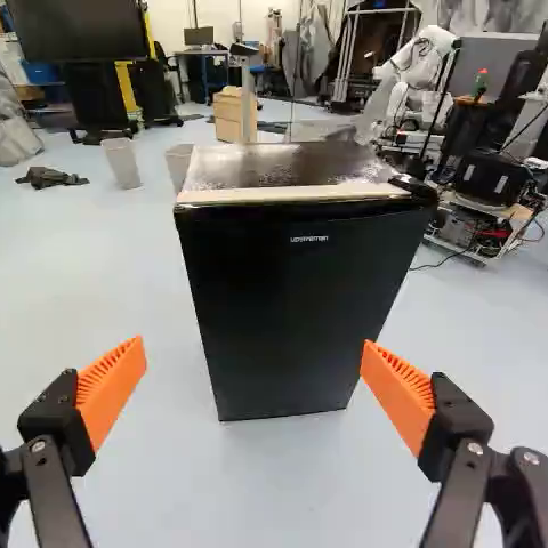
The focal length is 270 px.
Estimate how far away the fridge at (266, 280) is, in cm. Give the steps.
Real size: about 45.3 cm
Edge pixels: (190, 285), (406, 271)
Size in pixels = sqrt((406 - 190)^2 + (285 - 271)^2) = 216 px
Distance from the camera = focal length * real size / size in pixels = 270 * 45.3 / 216 = 56.6 cm
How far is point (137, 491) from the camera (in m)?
0.802
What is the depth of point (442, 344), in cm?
120.8
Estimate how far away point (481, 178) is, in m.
1.409
